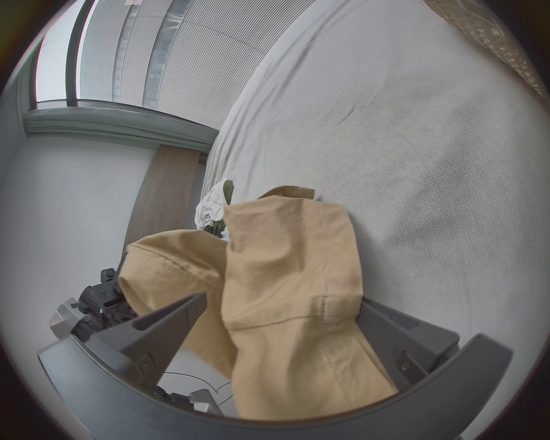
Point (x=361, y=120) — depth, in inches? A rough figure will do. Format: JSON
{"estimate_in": 5}

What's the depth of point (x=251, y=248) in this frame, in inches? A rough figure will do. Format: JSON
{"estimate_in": 5}

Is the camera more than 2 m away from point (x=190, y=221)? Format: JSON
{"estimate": false}

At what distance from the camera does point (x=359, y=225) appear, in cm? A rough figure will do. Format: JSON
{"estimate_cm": 13}

